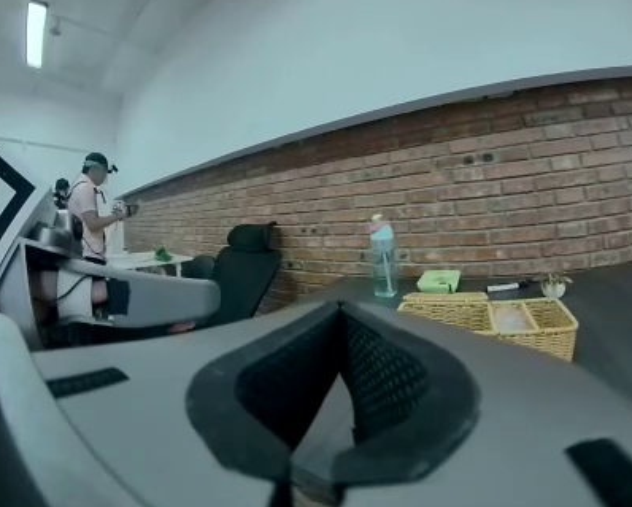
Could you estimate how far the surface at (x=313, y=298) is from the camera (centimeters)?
86.6cm, roughly.
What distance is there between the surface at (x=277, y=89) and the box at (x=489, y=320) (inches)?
Just about 49.2in.
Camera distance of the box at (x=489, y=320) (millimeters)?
That's 347mm.
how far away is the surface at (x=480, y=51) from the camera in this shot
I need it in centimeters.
I'd estimate 49.6cm.
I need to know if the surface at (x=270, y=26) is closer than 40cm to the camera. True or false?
false
